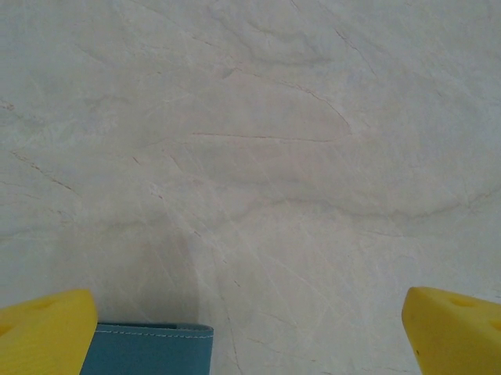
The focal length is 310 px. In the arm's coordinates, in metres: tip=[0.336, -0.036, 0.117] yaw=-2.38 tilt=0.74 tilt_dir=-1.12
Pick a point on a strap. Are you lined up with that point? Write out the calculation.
Strap: pixel (124, 349)
Spot straight below the gripper: (203, 285)
Error right in the image: about -0.041 m
Error up in the image: about -0.029 m
Image right, in the arm's axes = (cos(yaw), sin(yaw)) = (cos(-2.38), sin(-2.38)) = (-0.724, -0.690)
Image up, in the arm's axes = (-sin(yaw), cos(yaw)) = (0.690, -0.724)
Move = error right * image right + error up * image up = -0.041 * (-0.724, -0.690) + (-0.029) * (0.690, -0.724) = (0.010, 0.049) m
New position = tip + move = (0.336, -0.036) + (0.010, 0.049) = (0.346, 0.013) m
Length of the move = sqrt(0.010^2 + 0.049^2) = 0.050 m
Lined up (within 0.02 m)? 0.050 >= 0.02, so no
